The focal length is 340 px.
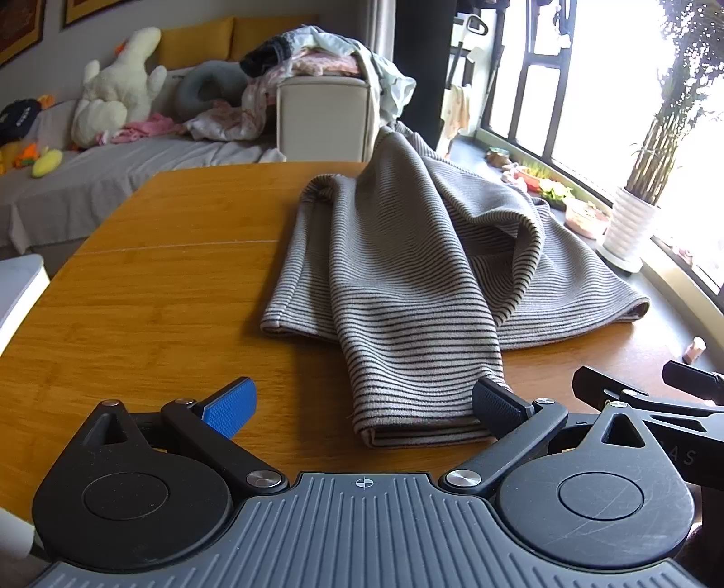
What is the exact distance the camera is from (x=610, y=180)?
1919mm

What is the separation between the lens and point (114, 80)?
0.956m

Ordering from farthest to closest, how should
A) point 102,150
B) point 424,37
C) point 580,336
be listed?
point 424,37 → point 102,150 → point 580,336

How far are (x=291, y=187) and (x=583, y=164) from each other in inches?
108.63

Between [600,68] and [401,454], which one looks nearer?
[401,454]

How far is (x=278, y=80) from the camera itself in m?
0.765

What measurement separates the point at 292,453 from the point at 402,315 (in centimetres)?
10.0

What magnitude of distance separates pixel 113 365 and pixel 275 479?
191 millimetres

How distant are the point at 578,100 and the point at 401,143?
2857 millimetres

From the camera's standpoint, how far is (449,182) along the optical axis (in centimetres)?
34.2

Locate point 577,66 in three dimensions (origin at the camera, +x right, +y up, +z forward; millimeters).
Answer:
(1808, 1969, 1909)

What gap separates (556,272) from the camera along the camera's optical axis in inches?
11.74

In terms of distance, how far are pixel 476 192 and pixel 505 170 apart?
9.420 feet

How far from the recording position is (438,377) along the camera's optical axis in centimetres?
17.8

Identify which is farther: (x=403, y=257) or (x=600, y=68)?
(x=600, y=68)

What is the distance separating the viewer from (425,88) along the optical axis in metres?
1.228

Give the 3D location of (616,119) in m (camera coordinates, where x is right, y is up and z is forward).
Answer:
(1.865, 1.329, 1.701)

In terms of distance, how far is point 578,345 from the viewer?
0.764 ft

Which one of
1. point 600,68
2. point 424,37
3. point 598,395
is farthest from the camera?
point 600,68

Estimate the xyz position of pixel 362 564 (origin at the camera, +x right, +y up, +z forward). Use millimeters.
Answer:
(0, -38, 38)

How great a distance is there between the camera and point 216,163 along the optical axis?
834 millimetres

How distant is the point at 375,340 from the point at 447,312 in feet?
0.151
